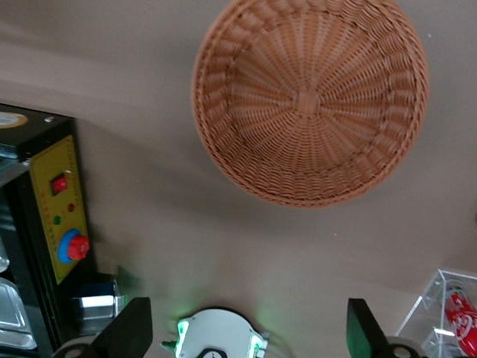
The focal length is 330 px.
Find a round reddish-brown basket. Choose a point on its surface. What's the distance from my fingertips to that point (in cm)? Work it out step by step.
Where the fingertips would meet: at (252, 303), depth ≈ 16.3 cm
Round reddish-brown basket: at (310, 85), depth ≈ 44.7 cm
Ahead = object depth - fingertip depth = 44.7 - 16.3 = 28.4 cm
Right of the fingertips ≈ 5.7 cm
Down from the fingertips ≈ -20.2 cm
Distance = sqrt(ahead^2 + right^2 + down^2) = sqrt(28.4^2 + 5.7^2 + (-20.2)^2) = 35.3 cm
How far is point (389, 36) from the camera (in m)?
0.385
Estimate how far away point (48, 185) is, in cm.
46.8
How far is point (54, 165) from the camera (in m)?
0.473
